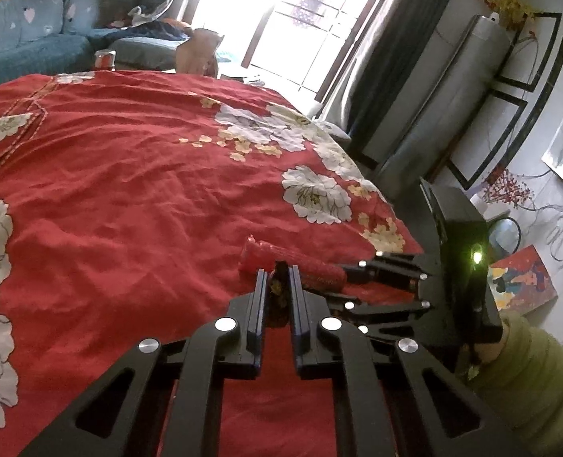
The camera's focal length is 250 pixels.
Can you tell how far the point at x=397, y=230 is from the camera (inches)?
14.0 inches
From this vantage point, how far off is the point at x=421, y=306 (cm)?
15.4 centimetres
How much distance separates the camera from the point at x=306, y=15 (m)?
1.605 metres
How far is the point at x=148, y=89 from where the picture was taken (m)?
0.343 metres
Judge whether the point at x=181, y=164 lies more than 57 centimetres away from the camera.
no
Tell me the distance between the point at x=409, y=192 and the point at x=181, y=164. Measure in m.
1.355 metres
